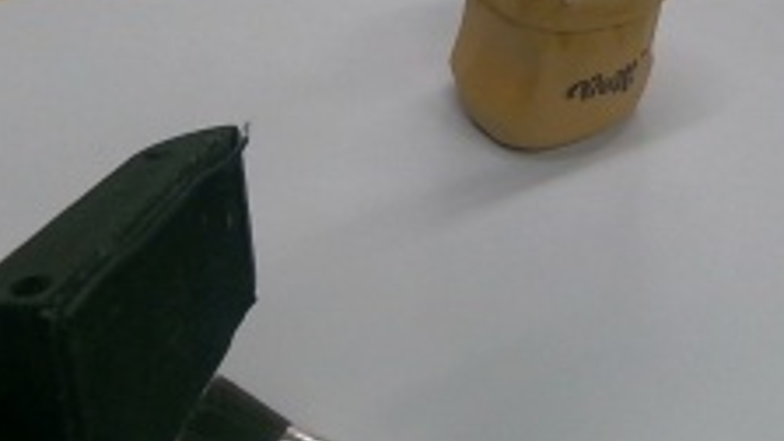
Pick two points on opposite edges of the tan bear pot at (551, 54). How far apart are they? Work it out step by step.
Actual size ≈ 7.5 cm
Edge pixels: (468, 8), (654, 44)
Apparent size = √((654 - 468)² + (44 - 8)²) = 189 px
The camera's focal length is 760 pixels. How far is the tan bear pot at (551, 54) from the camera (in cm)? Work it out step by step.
Distance = focal length · actual size / apparent size = 760 · 7.5 / 189 = 30.2 cm
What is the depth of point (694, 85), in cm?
35.8
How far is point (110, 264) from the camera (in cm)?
6.5
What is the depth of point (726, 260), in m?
0.278
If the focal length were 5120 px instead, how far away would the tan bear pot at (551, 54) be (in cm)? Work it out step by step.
Distance = focal length · actual size / apparent size = 5120 · 7.5 / 189 = 203.2 cm
